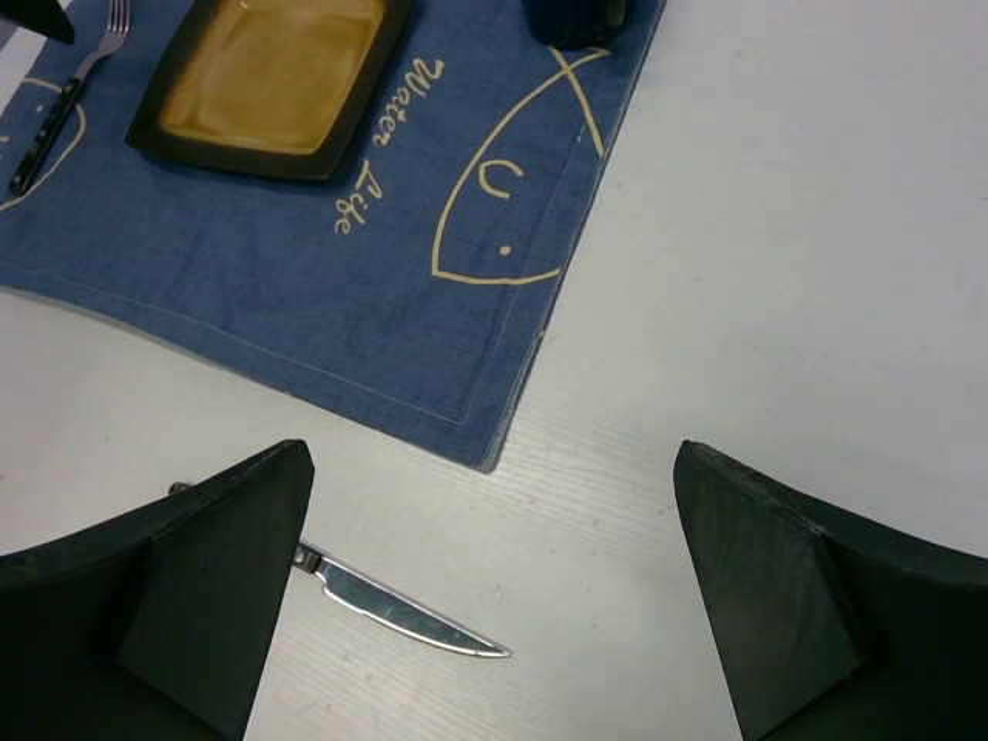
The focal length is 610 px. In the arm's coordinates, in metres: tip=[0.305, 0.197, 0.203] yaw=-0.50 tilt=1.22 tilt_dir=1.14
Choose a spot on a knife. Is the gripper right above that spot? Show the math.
Knife: at (348, 585)
Going straight down, the gripper lands at: (561, 531)
Gap right in the image: about -0.122 m
Gap up in the image: about -0.028 m
Image right, in the arm's axes = (cos(yaw), sin(yaw)) = (cos(-0.50), sin(-0.50)) = (0.878, -0.479)
Image up, in the arm's axes = (-sin(yaw), cos(yaw)) = (0.479, 0.878)
Move = gap right * image right + gap up * image up = -0.122 * (0.878, -0.479) + (-0.028) * (0.479, 0.878) = (-0.121, 0.034) m
New position = tip + move = (0.305, 0.197) + (-0.121, 0.034) = (0.184, 0.231) m
Distance to move = sqrt((-0.121)^2 + 0.034^2) = 0.126 m
Lined up (within 0.02 m)? 0.126 >= 0.02, so no
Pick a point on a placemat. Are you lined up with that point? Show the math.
Placemat: at (386, 292)
Going straight down, the gripper lands at: (561, 531)
Gap right in the image: about -0.107 m
Gap up in the image: about 0.152 m
Image right, in the arm's axes = (cos(yaw), sin(yaw)) = (cos(-0.50), sin(-0.50)) = (0.878, -0.479)
Image up, in the arm's axes = (-sin(yaw), cos(yaw)) = (0.479, 0.878)
Move = gap right * image right + gap up * image up = -0.107 * (0.878, -0.479) + 0.152 * (0.479, 0.878) = (-0.021, 0.185) m
New position = tip + move = (0.305, 0.197) + (-0.021, 0.185) = (0.284, 0.382) m
Distance to move = sqrt((-0.021)^2 + 0.185^2) = 0.186 m
Lined up (within 0.02 m)? 0.186 >= 0.02, so no
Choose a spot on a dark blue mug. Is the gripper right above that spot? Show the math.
Dark blue mug: at (567, 23)
Going straight down, the gripper lands at: (561, 531)
Gap right in the image: about 0.021 m
Gap up in the image: about 0.335 m
Image right, in the arm's axes = (cos(yaw), sin(yaw)) = (cos(-0.50), sin(-0.50)) = (0.878, -0.479)
Image up, in the arm's axes = (-sin(yaw), cos(yaw)) = (0.479, 0.878)
Move = gap right * image right + gap up * image up = 0.021 * (0.878, -0.479) + 0.335 * (0.479, 0.878) = (0.179, 0.284) m
New position = tip + move = (0.305, 0.197) + (0.179, 0.284) = (0.484, 0.481) m
Distance to move = sqrt(0.179^2 + 0.284^2) = 0.336 m
Lined up (within 0.02 m)? 0.336 >= 0.02, so no
